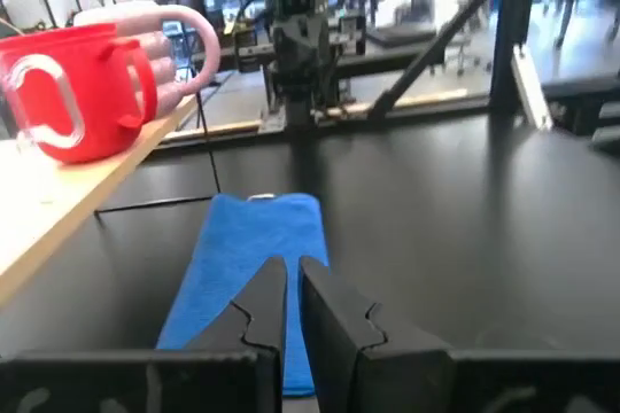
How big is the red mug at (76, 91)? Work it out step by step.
Actual span ~ 9.1 cm
Endpoints: (65, 29), (90, 161)
Apparent span = sqrt((90 - 65)**2 + (161 - 29)**2) = 134 px
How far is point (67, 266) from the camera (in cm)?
44.4
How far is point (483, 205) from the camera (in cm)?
39.9
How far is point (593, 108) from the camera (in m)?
0.658
